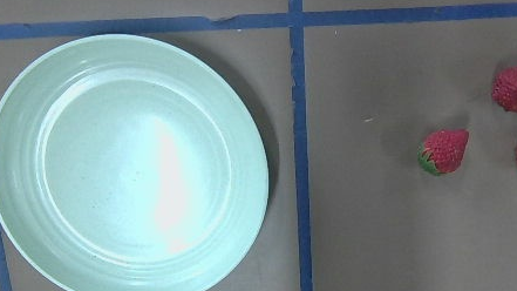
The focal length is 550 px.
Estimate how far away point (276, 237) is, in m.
0.436
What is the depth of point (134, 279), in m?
0.428
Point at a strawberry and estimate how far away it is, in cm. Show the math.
Location: (441, 151)
Edge pixels: (435, 173), (448, 131)
Size in pixels = sqrt((448 - 435)^2 + (173 - 131)^2) = 44 px
Real size: about 3.2 cm
Depth = focal length * real size / size in pixels = 550 * 3.2 / 44 = 40.0 cm
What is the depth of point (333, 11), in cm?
38.9
